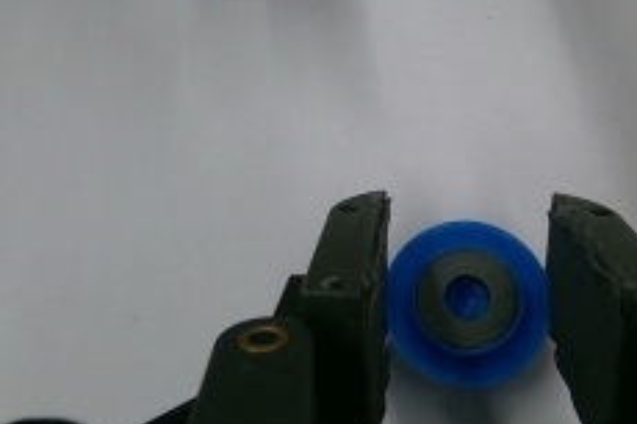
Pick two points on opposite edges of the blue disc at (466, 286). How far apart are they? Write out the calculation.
Actual size ≈ 2.3 cm
Edge pixels: (466, 223), (466, 383)
Apparent size = 383 - 223 = 160 px
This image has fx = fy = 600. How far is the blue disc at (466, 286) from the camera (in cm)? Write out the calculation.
Distance from the camera = focal length · actual size / apparent size = 600 · 2.3 / 160 = 8.6 cm
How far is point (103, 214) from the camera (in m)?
0.127
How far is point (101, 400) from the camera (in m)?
0.111
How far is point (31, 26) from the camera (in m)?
0.149
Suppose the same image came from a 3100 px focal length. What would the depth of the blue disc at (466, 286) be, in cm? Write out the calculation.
Distance from the camera = focal length · actual size / apparent size = 3100 · 2.3 / 160 = 44.6 cm
